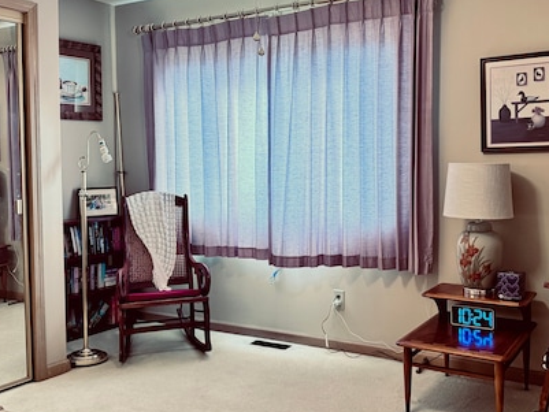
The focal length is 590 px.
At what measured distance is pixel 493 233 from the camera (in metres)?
3.22

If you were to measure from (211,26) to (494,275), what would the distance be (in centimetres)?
266

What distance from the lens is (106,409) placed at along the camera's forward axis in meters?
3.23

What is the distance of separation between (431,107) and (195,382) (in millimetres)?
2187

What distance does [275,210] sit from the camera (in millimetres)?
4106

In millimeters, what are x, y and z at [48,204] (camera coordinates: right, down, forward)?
(-1382, -12, 3771)

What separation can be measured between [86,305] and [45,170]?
3.56ft

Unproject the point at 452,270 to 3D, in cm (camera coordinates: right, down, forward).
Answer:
(111, 40, 360)

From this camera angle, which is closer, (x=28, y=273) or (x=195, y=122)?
(x=28, y=273)

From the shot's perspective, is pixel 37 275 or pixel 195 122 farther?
pixel 195 122

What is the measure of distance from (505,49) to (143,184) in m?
2.98

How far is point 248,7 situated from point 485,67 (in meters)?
1.79

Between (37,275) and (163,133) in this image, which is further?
(163,133)

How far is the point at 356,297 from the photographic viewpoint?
398 centimetres

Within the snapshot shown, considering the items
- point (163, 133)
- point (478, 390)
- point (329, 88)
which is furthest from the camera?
point (163, 133)

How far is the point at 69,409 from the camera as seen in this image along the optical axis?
3.25m

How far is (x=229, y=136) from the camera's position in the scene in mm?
4303

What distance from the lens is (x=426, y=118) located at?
3530 mm

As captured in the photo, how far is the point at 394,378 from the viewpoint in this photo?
3491 mm

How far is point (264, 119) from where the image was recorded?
4.18 meters

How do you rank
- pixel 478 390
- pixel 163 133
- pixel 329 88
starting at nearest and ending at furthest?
pixel 478 390 < pixel 329 88 < pixel 163 133

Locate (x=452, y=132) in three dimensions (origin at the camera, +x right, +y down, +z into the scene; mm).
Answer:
(1107, -460, 3559)

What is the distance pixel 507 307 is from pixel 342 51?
1.91 meters
